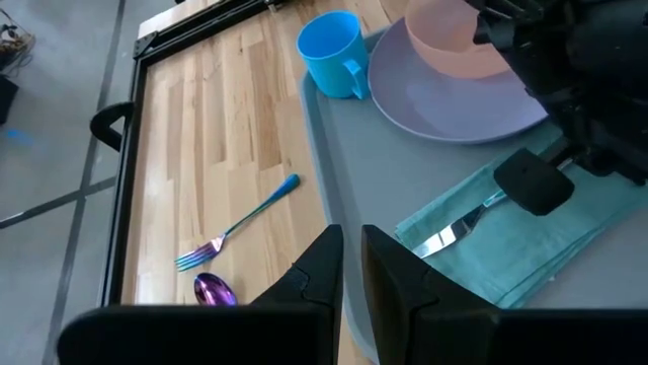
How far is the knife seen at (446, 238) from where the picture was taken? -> Looking through the camera, the knife seen at (446, 238) is about 34.6 centimeters away.
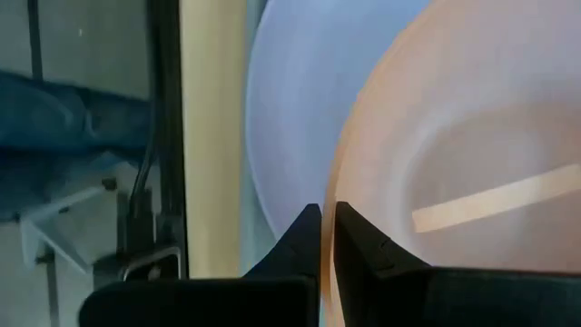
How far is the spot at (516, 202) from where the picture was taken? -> Looking through the camera, the spot at (516, 202) is about 13.2 centimeters away.
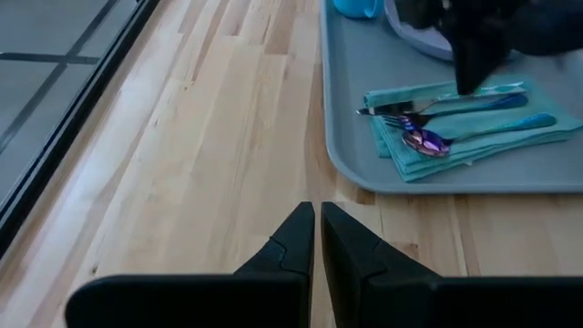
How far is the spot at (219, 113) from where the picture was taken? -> Looking through the camera, the spot at (219, 113) is about 41.4 centimeters away.
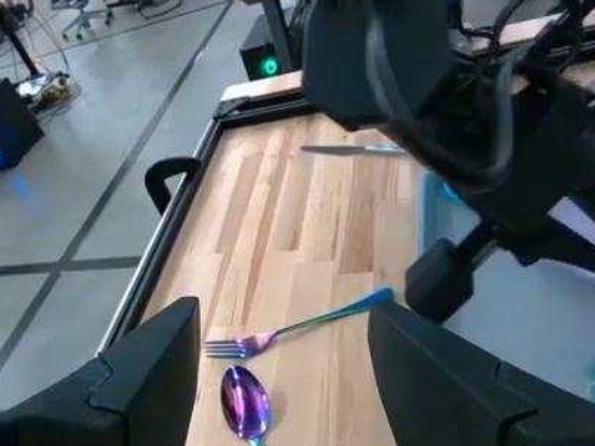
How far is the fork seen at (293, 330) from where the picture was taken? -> Looking through the camera, the fork seen at (293, 330) is about 49.5 centimeters away.
